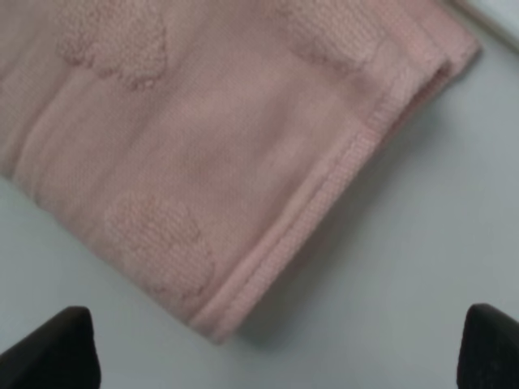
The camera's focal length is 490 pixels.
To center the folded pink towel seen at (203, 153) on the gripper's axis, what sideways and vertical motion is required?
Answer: 1.9 centimetres to the left / 2.8 centimetres up
